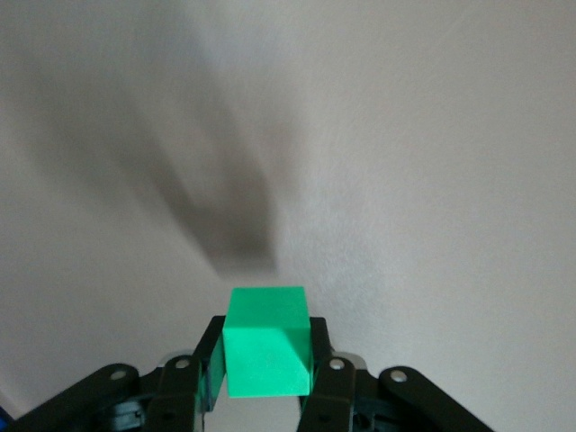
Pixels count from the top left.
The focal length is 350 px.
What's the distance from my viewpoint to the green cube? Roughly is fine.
14 cm
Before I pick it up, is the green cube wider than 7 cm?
no
